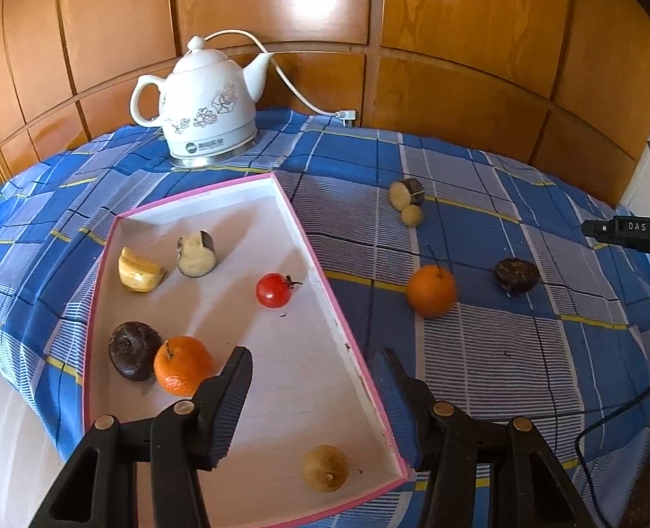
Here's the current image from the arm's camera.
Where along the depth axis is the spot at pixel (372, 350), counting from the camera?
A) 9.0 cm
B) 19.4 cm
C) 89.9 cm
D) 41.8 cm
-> B
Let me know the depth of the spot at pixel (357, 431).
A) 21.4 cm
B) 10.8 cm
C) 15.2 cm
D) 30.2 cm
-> C
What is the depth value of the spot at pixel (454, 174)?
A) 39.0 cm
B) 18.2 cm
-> A
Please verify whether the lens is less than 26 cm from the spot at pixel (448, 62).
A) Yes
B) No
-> B
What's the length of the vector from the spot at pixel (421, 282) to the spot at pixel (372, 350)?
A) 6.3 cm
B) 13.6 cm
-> A
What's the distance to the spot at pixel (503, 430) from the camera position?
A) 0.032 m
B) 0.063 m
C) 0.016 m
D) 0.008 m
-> B
